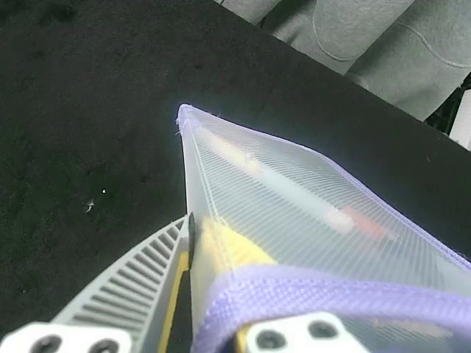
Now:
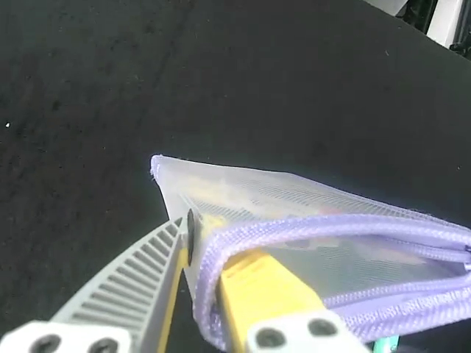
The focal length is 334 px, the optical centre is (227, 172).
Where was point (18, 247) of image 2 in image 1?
hidden
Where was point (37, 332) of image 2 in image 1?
on the gripper
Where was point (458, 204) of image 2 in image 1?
out of view
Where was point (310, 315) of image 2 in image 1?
on the gripper
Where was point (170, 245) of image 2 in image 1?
on the gripper
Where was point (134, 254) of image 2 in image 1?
on the gripper
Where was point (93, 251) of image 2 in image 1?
hidden
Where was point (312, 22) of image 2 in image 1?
[375, 119]
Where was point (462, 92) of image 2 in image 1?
out of view
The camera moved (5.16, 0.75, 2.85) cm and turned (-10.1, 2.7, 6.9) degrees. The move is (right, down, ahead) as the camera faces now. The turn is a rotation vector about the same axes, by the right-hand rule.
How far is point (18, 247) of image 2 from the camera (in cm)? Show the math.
Same point in image 1: hidden, so can't triangulate
Depth ≈ 27.2 cm
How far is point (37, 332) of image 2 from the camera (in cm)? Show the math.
Same point in image 1: it moves with the camera, so can't triangulate
Depth ≈ 7.1 cm
